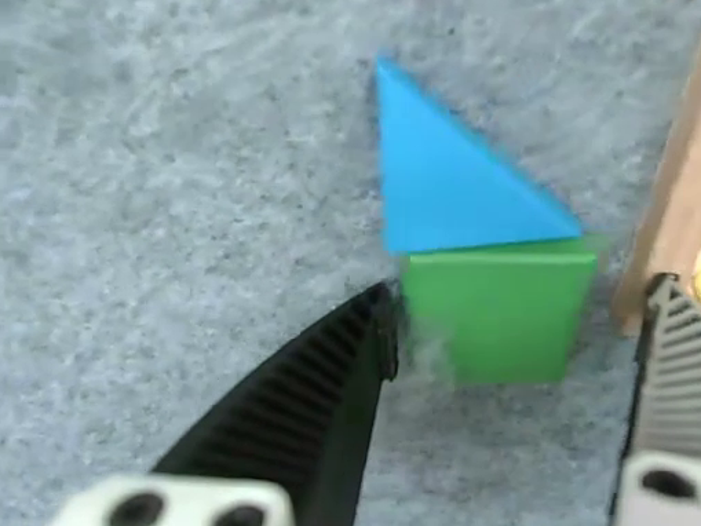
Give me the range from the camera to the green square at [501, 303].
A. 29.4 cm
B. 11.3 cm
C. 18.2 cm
B.
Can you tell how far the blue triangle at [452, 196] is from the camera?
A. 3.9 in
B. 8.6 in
A.
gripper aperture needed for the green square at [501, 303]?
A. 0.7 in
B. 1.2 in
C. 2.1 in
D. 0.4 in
B.
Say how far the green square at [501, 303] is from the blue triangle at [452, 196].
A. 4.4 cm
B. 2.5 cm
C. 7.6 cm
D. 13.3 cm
B.
